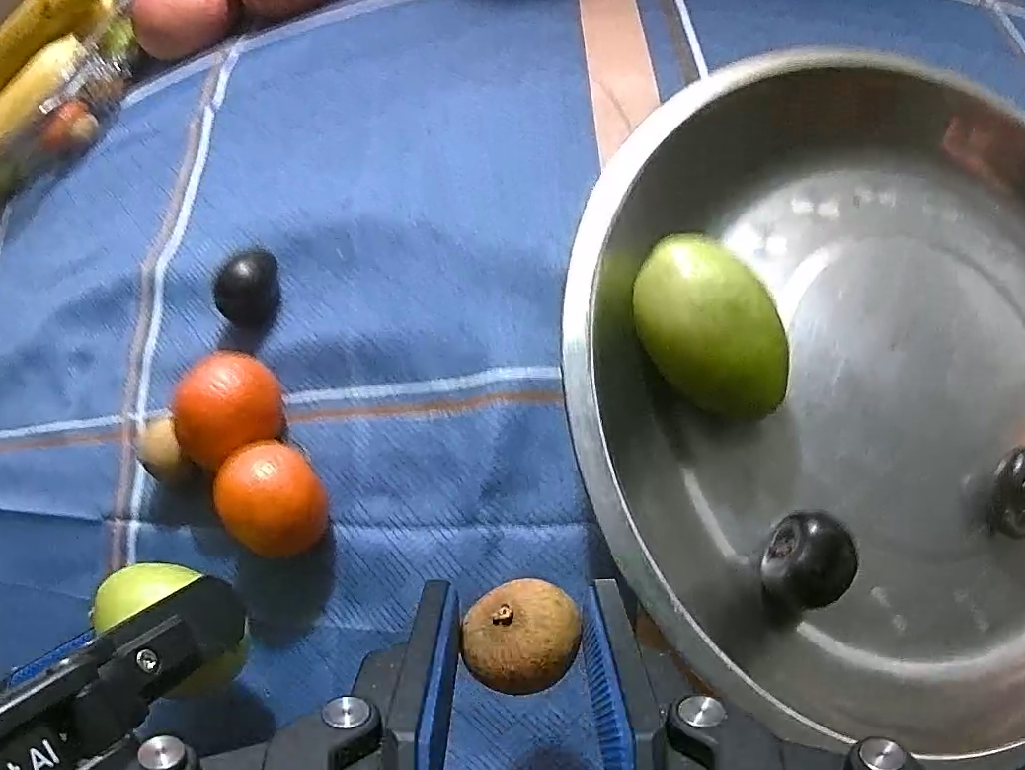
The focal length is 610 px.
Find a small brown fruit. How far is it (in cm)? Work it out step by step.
Position in the image: (524, 627)
Edges: (521, 579), (521, 694)
Span in the image = 694 − 579 = 115 px
Physical span ≈ 2.3 cm
Distance = focal length × physical span ÷ span in the image = 610 × 2.3 ÷ 115 = 12.2 cm
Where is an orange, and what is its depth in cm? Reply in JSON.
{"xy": [272, 502], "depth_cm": 15.9}
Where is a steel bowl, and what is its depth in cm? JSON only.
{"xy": [952, 279], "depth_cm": 16.2}
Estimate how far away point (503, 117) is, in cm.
20.5
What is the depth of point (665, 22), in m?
0.205
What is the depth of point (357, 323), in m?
0.197
